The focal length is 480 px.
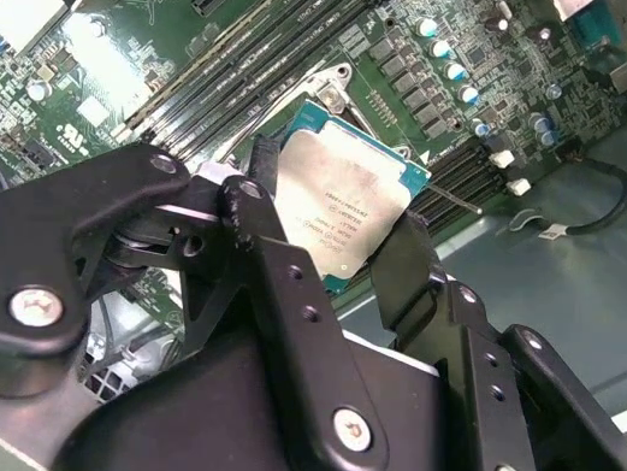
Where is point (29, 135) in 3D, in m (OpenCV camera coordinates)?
(-0.157, -0.055, 0.256)

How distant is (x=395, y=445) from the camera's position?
0.238ft

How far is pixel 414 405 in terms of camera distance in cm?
8.3

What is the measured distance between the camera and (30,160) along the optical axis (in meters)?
0.262

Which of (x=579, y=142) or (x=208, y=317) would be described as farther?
(x=579, y=142)

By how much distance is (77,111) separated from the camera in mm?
250

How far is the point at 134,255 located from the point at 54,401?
0.044 meters

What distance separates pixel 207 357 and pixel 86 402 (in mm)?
17

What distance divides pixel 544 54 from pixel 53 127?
0.869 ft

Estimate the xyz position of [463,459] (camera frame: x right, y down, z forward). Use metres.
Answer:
(0.022, 0.033, 0.072)

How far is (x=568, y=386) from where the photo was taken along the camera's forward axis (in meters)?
0.102

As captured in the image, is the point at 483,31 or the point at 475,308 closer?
the point at 475,308

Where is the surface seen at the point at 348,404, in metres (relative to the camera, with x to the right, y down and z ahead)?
(0.005, 0.023, 0.065)

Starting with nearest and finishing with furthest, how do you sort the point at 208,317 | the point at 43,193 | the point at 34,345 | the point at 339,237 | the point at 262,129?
the point at 34,345, the point at 43,193, the point at 208,317, the point at 339,237, the point at 262,129

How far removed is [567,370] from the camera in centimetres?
10.9

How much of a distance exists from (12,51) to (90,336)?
0.196 m

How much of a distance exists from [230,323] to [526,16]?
9.00 inches

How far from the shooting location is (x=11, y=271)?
0.061 m

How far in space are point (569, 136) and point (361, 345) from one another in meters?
0.237

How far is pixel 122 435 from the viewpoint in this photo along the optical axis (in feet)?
0.177

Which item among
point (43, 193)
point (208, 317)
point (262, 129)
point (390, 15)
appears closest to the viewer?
point (43, 193)

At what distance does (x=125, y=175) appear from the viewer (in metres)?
0.092

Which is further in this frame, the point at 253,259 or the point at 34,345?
the point at 253,259
